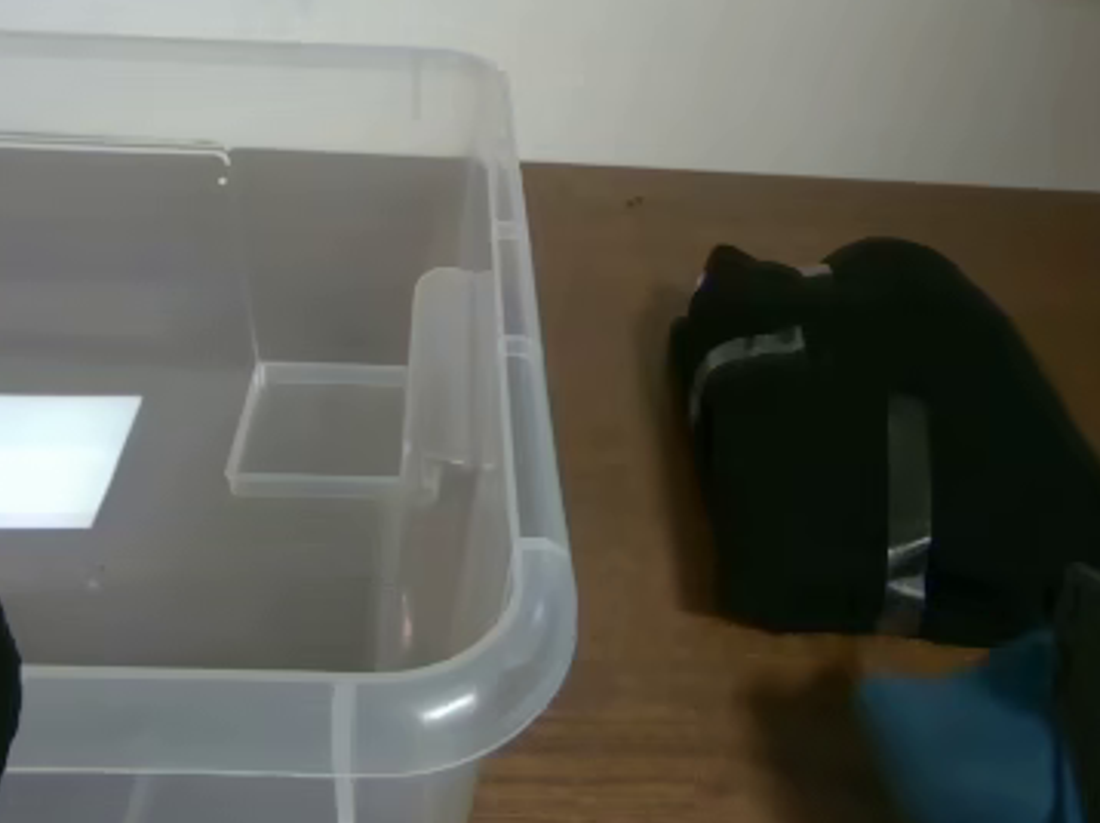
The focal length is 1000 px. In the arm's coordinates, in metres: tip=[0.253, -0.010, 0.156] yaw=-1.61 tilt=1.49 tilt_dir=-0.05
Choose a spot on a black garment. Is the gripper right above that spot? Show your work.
Black garment: pixel (904, 330)
Where the gripper would land: below the picture
Error right in the picture ≈ 0.162 m
Error up in the picture ≈ 0.251 m
Picture right, in the arm's axes = (cos(yaw), sin(yaw)) = (cos(-1.61), sin(-1.61)) = (-0.039, -0.999)
Picture up, in the arm's axes = (-sin(yaw), cos(yaw)) = (0.999, -0.039)
Move = error right × picture right + error up × picture up = 0.162 × (-0.039, -0.999) + 0.251 × (0.999, -0.039) = (0.244, -0.172) m
Goal = tip + move = (0.253, -0.010) + (0.244, -0.172) = (0.497, -0.182) m
Distance to move = √(0.244² + (-0.172)²) = 0.299 m
Lined up (within 0.02 m)? 0.299 ≥ 0.02, so no
